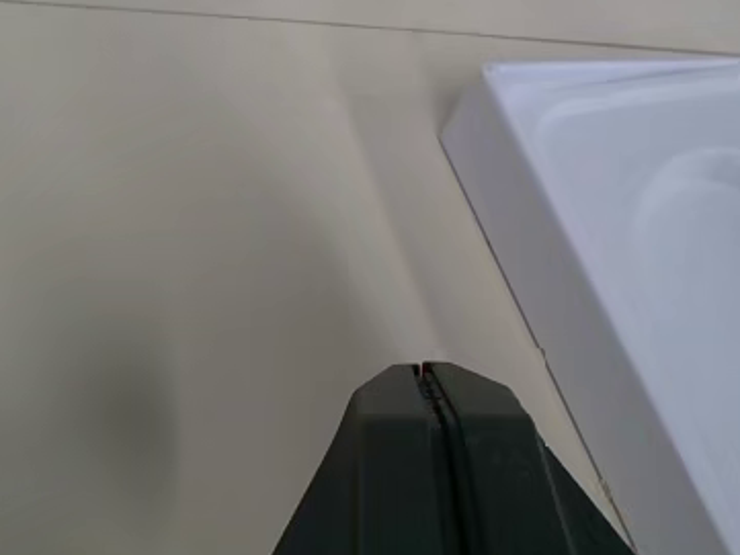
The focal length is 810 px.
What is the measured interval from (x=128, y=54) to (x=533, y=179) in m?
0.081

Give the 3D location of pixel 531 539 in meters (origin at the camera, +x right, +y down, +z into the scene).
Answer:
(0.013, 0.021, 0.063)

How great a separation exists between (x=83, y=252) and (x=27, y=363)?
21mm

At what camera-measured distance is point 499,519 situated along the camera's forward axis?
64 mm

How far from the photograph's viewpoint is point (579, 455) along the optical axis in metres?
0.135

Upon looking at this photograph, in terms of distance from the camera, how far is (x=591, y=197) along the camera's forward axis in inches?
6.27

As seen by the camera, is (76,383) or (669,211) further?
(669,211)

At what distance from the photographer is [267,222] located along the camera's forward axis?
0.145m

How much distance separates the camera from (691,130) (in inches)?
6.87

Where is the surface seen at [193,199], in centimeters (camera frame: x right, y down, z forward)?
(-3.1, -1.4, 14.3)

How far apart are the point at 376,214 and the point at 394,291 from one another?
17 mm

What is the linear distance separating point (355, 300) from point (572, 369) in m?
0.040

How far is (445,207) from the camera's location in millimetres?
160

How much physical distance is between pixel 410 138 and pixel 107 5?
0.216 feet

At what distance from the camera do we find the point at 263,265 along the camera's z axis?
140 millimetres

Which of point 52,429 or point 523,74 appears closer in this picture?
point 52,429

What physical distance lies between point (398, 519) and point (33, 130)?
107 millimetres

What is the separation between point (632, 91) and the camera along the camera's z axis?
172mm

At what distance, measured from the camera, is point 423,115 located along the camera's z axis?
0.172 meters

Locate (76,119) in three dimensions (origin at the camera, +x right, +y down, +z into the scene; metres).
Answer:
(-0.052, -0.028, 0.144)

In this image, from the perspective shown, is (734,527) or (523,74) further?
(523,74)
